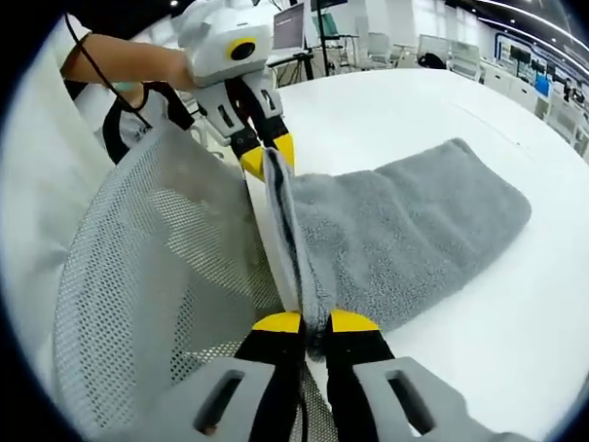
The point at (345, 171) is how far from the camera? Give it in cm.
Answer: The depth is 28.8 cm.
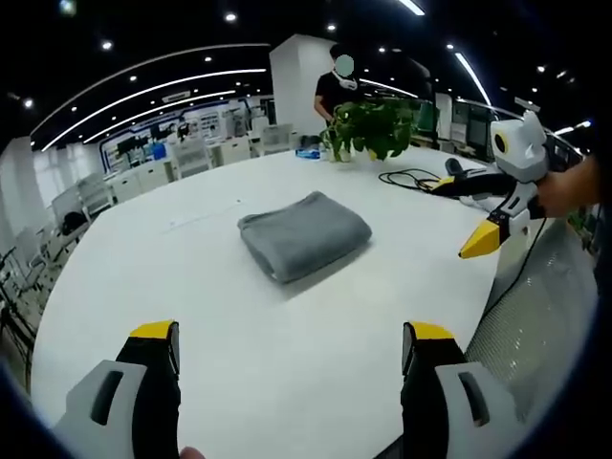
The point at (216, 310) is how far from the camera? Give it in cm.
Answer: The depth is 24.6 cm.
